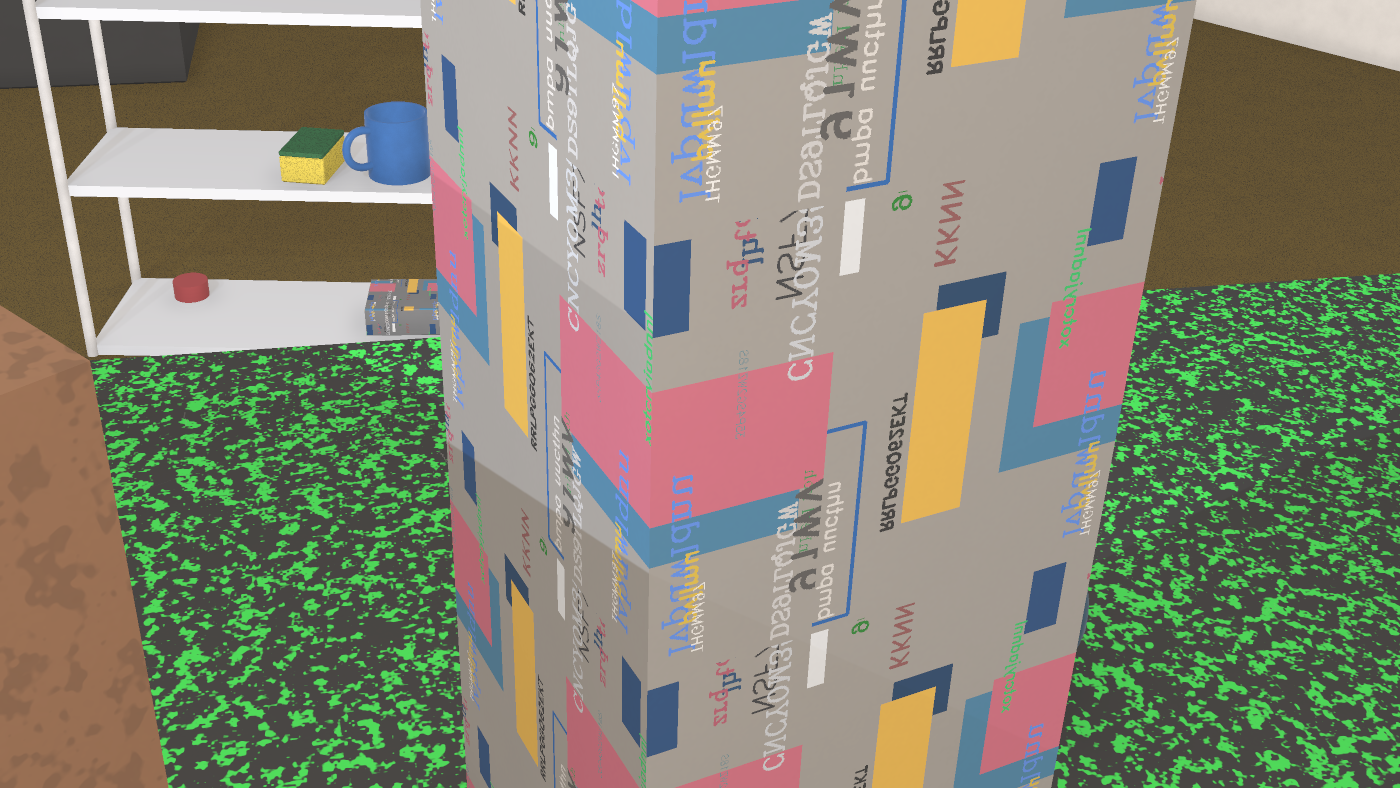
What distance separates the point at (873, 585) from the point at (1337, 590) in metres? 0.221 m or so.
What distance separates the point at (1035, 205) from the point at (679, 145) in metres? 0.048 m or so.
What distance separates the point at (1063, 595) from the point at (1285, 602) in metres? 0.179 m or so.
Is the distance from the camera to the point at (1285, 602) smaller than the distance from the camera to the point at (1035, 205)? nope
